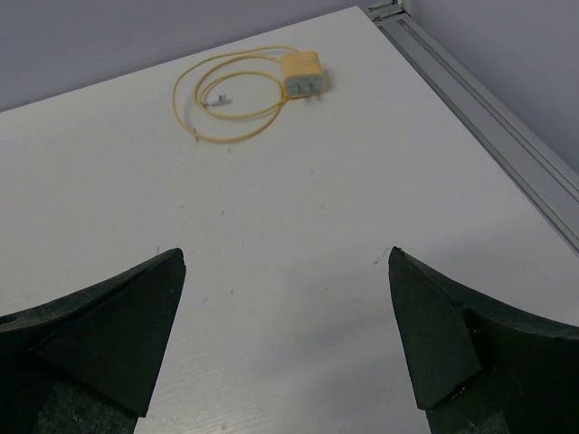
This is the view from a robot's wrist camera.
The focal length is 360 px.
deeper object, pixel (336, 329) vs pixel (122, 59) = pixel (122, 59)
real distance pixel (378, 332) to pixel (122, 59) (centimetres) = 45
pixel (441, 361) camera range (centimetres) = 9
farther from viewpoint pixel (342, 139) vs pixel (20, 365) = pixel (342, 139)
